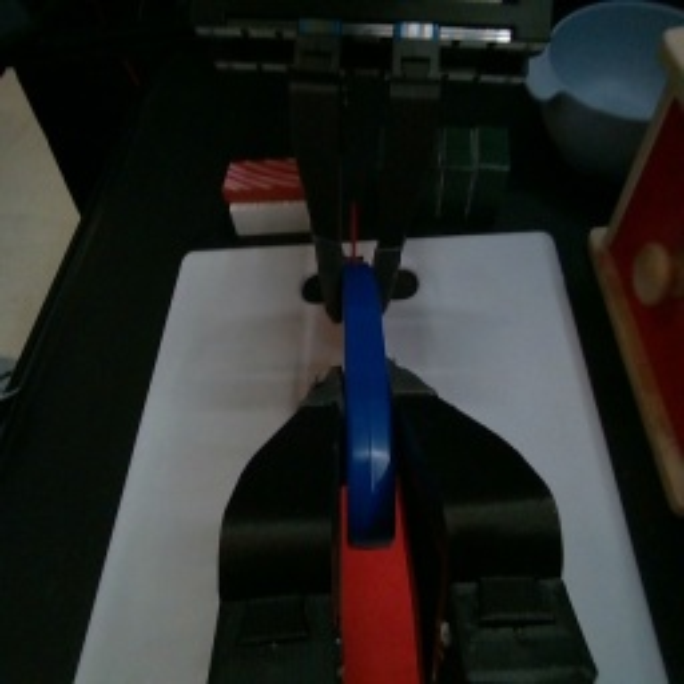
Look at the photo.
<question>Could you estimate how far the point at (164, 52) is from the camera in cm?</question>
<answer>I'd estimate 50.0 cm.</answer>
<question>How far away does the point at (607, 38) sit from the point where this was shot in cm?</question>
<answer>Maybe 35.9 cm.</answer>
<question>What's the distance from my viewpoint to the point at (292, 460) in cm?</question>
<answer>8.8 cm from the camera.</answer>
